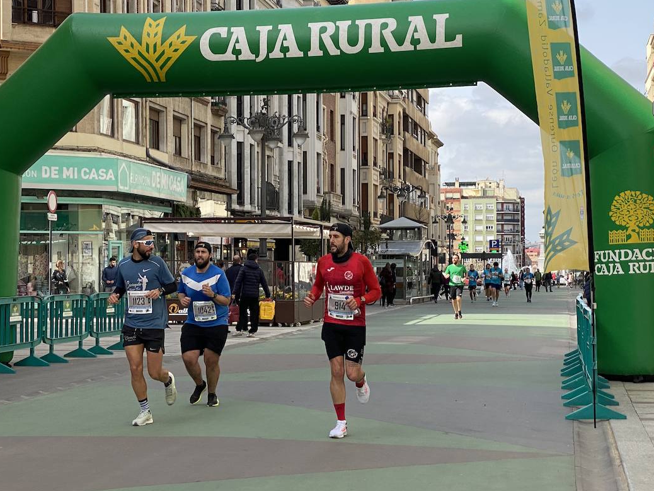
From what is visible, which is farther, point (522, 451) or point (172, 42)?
point (172, 42)

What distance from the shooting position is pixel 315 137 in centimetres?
6232

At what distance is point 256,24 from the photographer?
45.1ft

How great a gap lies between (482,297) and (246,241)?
3042 centimetres

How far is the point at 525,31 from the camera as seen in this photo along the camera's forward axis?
1305 centimetres

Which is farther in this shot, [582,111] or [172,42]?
[172,42]

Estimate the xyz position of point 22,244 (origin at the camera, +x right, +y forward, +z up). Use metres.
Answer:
(-9.09, 32.29, 0.04)

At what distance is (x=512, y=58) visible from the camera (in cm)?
1312

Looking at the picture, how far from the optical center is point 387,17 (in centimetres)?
1351

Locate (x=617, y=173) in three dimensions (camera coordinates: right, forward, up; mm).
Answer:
(3437, 12971, 858)

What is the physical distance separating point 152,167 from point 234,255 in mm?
11632

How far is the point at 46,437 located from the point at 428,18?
7.03 m

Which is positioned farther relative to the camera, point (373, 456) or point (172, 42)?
point (172, 42)

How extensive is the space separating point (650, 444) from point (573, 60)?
142 inches

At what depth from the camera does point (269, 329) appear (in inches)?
999

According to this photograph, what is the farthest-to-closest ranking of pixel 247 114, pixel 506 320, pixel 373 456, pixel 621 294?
1. pixel 247 114
2. pixel 506 320
3. pixel 621 294
4. pixel 373 456

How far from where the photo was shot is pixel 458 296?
3150 cm

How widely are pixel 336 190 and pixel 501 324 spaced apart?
40827 millimetres

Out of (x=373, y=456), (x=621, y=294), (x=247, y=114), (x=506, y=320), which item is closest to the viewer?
(x=373, y=456)

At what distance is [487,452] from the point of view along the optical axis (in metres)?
8.60

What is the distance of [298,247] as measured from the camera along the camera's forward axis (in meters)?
29.5

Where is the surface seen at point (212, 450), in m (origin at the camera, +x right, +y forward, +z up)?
(-0.91, 8.62, -1.63)

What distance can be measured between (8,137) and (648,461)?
10181 millimetres
